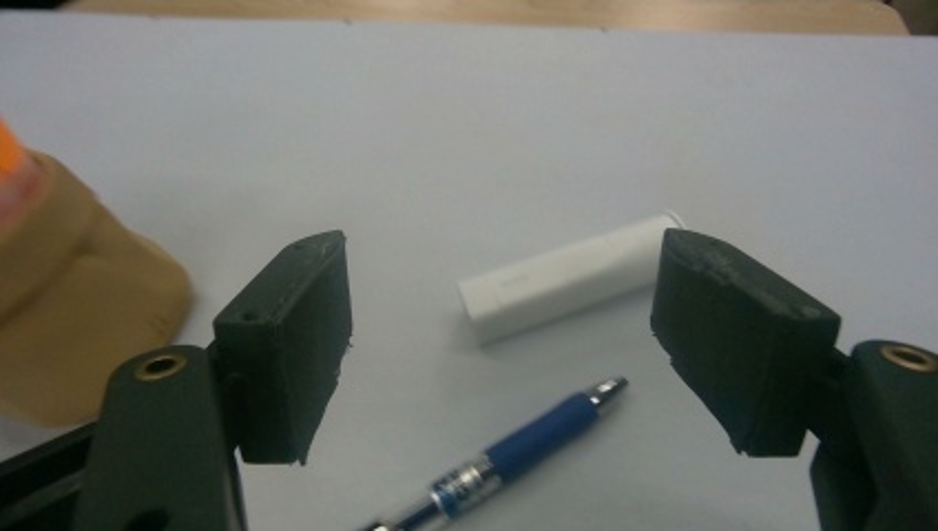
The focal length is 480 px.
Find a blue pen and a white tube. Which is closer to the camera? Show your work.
Blue pen: at (520, 450), depth ≈ 14.9 cm
White tube: at (569, 275), depth ≈ 17.6 cm
Depths: 14.9 < 17.6
Closer: blue pen
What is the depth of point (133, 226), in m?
0.252
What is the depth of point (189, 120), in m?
0.316
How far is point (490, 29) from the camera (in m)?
0.352
